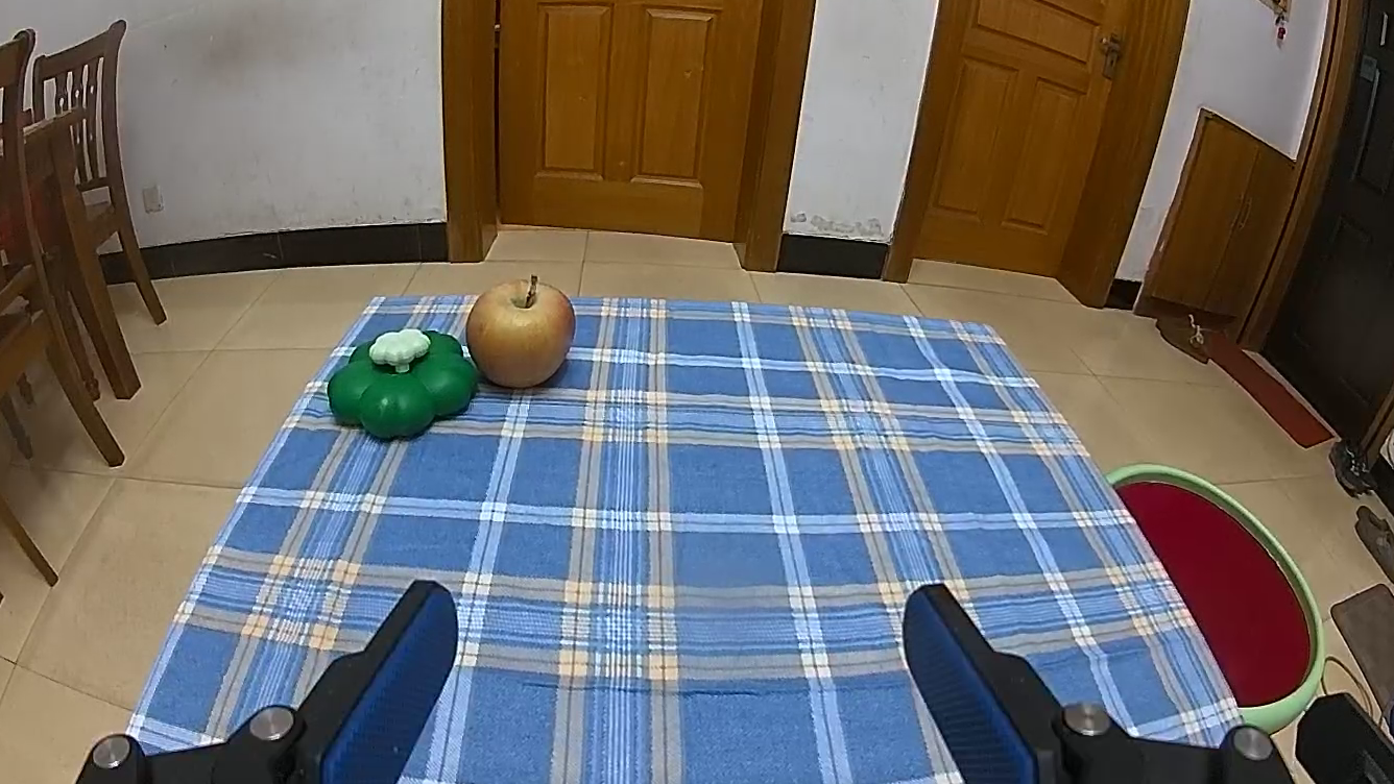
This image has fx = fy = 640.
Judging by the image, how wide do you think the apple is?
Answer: About 6.9 centimeters.
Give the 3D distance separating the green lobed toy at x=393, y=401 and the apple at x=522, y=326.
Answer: About 8.9 centimeters.
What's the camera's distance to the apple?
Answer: About 37.3 centimeters.
